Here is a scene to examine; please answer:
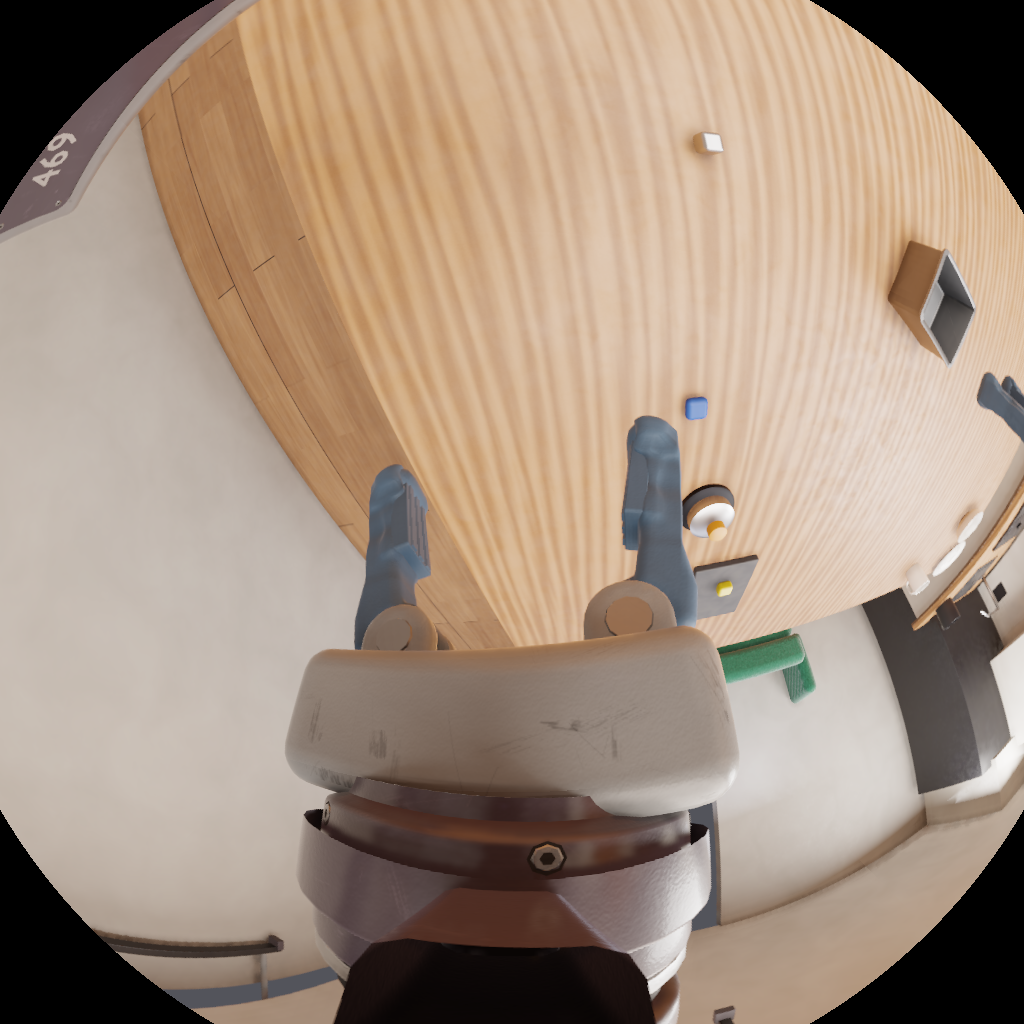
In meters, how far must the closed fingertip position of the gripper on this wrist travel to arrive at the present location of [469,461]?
0.42

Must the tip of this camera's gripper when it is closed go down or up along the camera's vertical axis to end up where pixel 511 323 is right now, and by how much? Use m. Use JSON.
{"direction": "up", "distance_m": 0.206}

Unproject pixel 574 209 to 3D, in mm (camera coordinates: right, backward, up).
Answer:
(67, -280, 322)

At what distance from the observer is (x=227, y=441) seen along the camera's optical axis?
123.9 cm

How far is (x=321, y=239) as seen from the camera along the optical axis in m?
0.29

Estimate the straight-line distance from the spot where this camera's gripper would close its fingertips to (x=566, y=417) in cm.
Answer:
37.3

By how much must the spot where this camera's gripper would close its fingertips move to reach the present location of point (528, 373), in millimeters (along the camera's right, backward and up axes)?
(18, -306, 158)

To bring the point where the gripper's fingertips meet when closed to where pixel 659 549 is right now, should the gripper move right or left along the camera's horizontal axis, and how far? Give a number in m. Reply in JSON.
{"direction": "right", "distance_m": 0.030}

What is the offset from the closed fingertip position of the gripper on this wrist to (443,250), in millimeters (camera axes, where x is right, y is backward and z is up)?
(-79, -196, 274)

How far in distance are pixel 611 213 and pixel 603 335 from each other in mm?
152

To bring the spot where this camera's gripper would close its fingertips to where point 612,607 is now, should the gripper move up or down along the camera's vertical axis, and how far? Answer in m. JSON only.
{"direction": "down", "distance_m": 0.035}

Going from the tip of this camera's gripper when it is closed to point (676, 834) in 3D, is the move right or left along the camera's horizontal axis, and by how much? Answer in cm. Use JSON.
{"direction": "right", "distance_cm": 1.9}

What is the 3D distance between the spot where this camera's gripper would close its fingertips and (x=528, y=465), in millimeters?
413

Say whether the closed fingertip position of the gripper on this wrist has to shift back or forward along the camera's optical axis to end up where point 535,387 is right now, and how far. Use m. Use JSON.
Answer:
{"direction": "forward", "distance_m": 0.319}

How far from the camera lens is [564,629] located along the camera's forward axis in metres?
0.90

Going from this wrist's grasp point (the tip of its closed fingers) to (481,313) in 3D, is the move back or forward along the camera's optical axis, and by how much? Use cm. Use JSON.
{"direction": "forward", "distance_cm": 25.1}

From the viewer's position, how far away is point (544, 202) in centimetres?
27.7

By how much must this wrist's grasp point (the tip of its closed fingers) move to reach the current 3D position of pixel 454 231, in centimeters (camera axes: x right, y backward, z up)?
(-6.5, -18.0, 28.9)

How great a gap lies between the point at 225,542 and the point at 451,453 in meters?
1.34

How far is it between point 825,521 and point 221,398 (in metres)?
2.20
